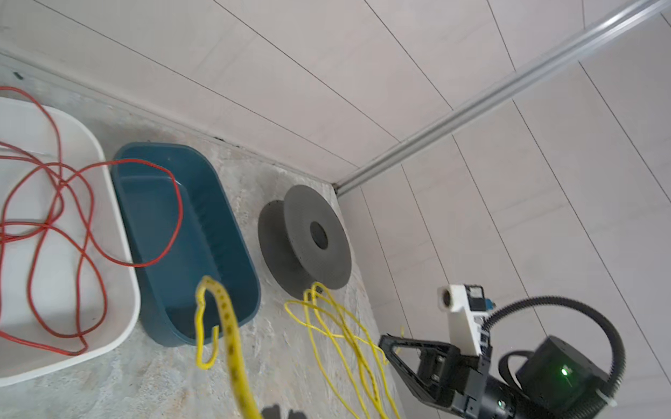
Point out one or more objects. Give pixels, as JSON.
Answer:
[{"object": "long thin yellow wire", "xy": [230, 350]}]

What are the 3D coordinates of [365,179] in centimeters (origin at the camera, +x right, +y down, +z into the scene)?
(7.2, -7.2, 101.4)

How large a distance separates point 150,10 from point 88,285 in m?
0.33

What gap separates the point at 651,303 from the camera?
71.6 centimetres

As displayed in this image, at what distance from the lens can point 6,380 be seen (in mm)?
222

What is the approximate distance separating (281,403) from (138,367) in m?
0.23

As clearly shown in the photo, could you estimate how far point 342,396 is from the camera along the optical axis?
655 mm

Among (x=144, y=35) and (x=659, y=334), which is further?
(x=659, y=334)

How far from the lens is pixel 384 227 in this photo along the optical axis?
3.192 ft

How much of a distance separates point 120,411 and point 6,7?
1.440 feet

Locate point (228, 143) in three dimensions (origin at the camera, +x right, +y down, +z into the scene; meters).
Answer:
(-0.213, -0.119, 0.681)

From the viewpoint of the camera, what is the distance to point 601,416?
28.46 inches

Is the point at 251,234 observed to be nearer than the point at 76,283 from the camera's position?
No

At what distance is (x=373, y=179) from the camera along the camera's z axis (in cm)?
100.6

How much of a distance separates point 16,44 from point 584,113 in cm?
96.0

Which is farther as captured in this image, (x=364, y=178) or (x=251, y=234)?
(x=364, y=178)

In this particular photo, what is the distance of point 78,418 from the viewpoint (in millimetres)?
302

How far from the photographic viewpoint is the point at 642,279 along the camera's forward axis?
72.8 centimetres
